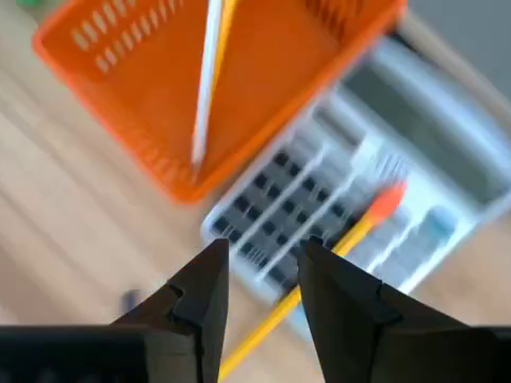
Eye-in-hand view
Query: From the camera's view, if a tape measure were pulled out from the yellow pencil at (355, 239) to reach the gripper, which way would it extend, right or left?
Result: Left.
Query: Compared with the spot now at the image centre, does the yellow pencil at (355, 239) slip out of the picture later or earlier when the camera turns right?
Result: Later.
